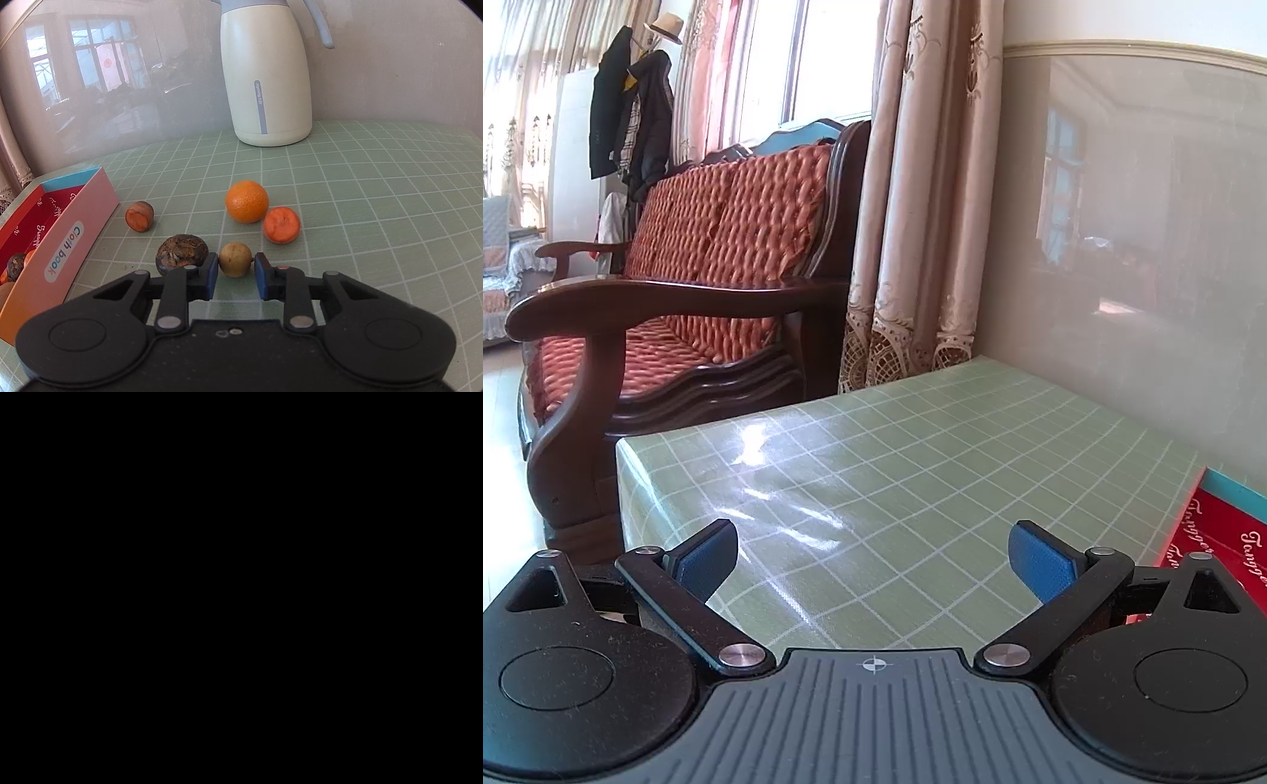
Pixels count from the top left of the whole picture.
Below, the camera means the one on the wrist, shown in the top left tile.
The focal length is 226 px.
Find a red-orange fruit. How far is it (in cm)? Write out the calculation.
Position in the image: (281, 224)
Edge pixels: (282, 206), (282, 244)
Span in the image = 244 - 206 = 38 px
Physical span ~ 3.1 cm
Distance from the camera = focal length * physical span / span in the image = 226 * 3.1 / 38 = 18.4 cm
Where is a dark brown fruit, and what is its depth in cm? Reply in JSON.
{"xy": [180, 253], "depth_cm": 15.9}
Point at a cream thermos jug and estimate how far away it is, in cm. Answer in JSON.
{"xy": [267, 75], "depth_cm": 25.6}
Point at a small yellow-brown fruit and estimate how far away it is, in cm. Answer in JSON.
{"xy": [234, 255], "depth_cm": 13.1}
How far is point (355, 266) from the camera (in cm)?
15.0
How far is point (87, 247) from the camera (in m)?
0.209
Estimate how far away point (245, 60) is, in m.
0.252
